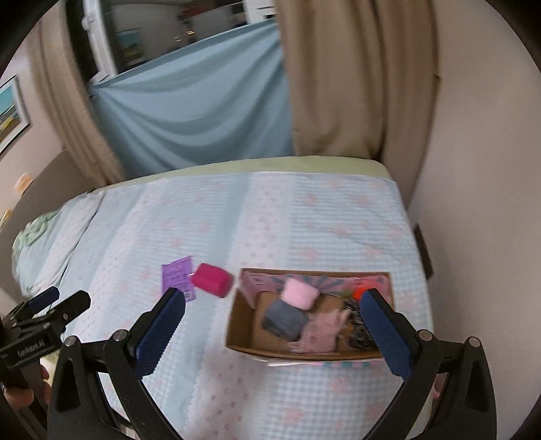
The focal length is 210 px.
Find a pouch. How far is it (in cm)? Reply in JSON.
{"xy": [212, 280], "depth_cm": 48.8}
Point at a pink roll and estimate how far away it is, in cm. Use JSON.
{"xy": [300, 293], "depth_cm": 38.1}
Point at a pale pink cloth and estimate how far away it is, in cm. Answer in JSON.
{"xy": [323, 330], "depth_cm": 34.6}
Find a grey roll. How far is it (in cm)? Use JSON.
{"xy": [283, 320], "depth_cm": 37.0}
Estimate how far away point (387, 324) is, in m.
0.07
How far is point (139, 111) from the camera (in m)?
0.88
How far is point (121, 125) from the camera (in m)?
0.94
